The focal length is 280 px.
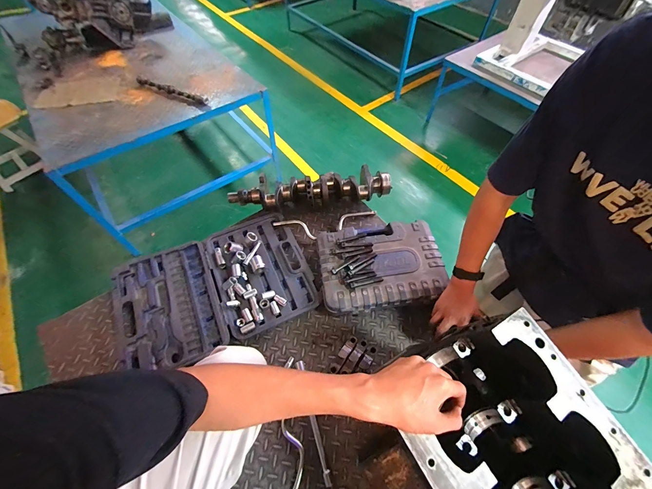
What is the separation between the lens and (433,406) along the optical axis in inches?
13.44

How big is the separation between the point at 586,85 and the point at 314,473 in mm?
919

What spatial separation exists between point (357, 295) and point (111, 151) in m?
1.250

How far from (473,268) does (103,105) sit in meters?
1.771

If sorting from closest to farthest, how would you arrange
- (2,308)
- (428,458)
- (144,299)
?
(428,458) → (144,299) → (2,308)

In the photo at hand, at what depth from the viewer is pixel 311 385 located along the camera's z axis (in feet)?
1.148

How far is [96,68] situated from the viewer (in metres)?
1.514

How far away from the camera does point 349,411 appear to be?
0.336 meters

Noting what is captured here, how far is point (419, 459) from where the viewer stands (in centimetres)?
34.9

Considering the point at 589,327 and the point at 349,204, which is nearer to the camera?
the point at 589,327

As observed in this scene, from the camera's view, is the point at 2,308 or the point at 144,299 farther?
the point at 2,308

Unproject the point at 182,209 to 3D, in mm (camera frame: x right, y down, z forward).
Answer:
(-915, -223, 1805)

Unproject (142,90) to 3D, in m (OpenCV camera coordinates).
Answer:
(-0.943, -0.791, 1.447)

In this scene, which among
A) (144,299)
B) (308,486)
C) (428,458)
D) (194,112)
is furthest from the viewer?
(194,112)

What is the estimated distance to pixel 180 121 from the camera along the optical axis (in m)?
1.362

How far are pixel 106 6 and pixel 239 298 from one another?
65.52 inches

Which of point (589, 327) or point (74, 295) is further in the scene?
point (74, 295)

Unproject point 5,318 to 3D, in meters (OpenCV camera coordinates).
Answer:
(-1.699, 0.391, 1.496)

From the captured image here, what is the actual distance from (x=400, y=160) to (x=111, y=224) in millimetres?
2024

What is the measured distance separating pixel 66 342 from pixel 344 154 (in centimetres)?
220.6

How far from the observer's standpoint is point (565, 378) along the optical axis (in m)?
0.398

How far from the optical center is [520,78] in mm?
1833

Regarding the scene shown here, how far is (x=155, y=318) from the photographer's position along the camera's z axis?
797 millimetres
